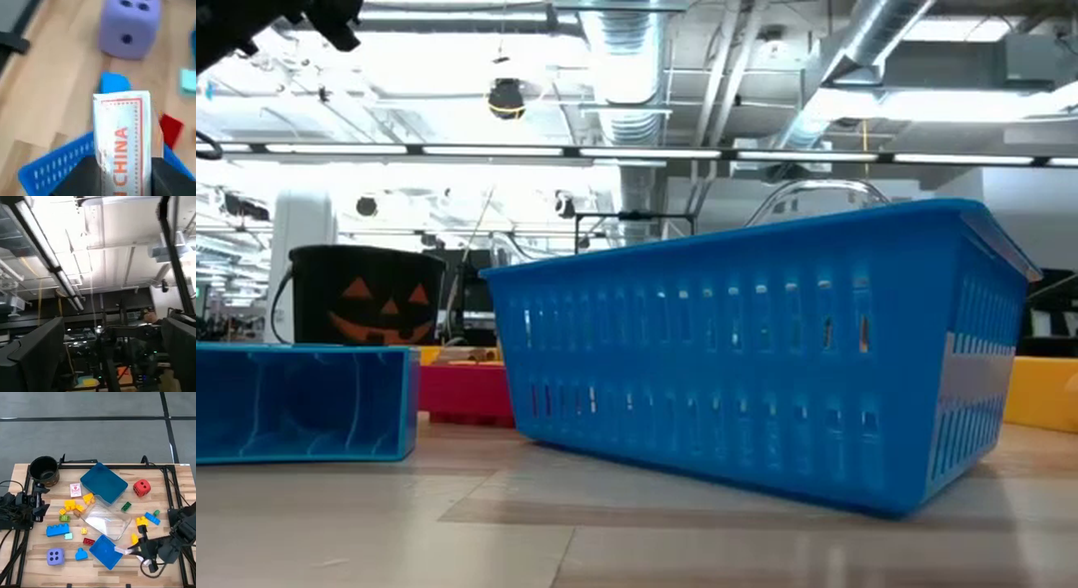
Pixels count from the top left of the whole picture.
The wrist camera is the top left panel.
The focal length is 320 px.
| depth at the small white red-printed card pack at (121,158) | 95 mm. |
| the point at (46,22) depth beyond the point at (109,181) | 432 mm. |
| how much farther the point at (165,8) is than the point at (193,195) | 534 mm. |
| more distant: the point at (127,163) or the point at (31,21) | The point at (31,21). |
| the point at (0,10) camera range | 1620 mm. |
